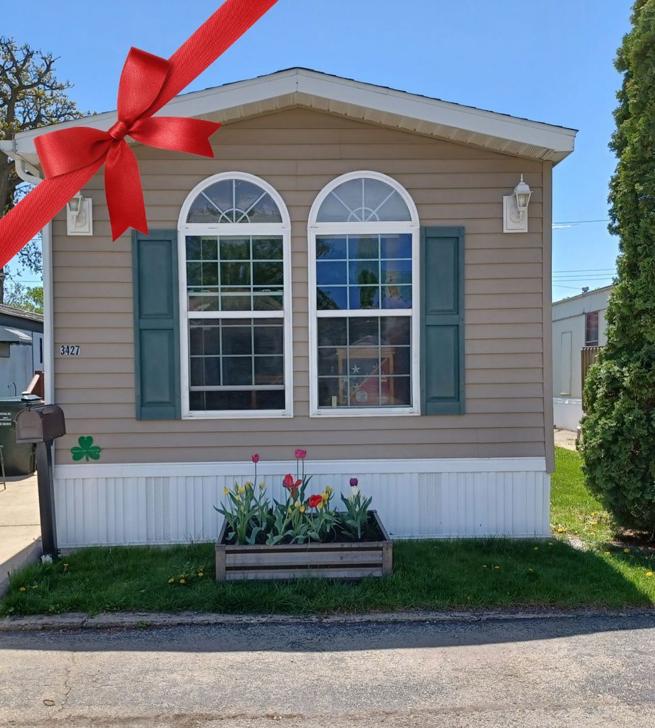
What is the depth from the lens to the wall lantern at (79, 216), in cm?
459.0
